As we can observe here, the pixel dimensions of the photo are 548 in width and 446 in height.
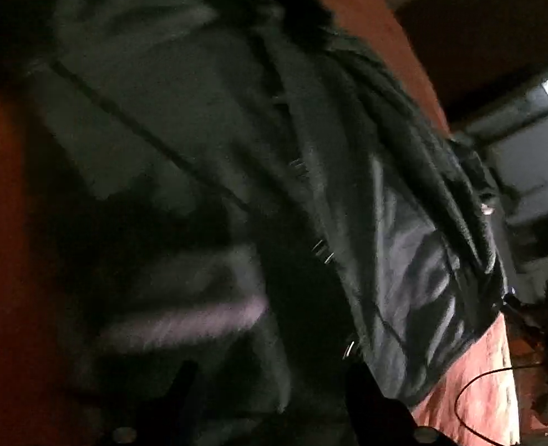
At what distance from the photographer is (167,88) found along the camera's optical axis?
0.830 feet

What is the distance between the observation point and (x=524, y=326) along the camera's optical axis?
0.410 meters

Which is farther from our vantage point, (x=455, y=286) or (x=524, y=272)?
(x=524, y=272)

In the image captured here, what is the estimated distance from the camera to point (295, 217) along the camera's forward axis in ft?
0.960

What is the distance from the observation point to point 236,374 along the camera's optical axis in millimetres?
208

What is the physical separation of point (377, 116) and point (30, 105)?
1.301 ft

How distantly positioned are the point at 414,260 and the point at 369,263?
10.5 centimetres

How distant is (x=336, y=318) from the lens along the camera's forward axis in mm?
280

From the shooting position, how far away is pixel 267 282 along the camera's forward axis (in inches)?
9.86

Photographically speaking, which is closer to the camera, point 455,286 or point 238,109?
point 238,109

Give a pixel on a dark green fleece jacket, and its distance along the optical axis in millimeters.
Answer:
(223, 170), 263 millimeters

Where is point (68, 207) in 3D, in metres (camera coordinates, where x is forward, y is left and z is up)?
(0.184, 0.126, 0.014)

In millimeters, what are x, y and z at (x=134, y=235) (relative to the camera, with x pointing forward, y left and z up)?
(203, 87, -6)

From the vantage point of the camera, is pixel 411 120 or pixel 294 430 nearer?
pixel 294 430

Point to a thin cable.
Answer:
(457, 402)

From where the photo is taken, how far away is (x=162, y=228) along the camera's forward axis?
0.216m

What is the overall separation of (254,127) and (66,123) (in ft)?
0.528

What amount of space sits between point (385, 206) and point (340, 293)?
149 millimetres

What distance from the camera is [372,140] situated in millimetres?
409
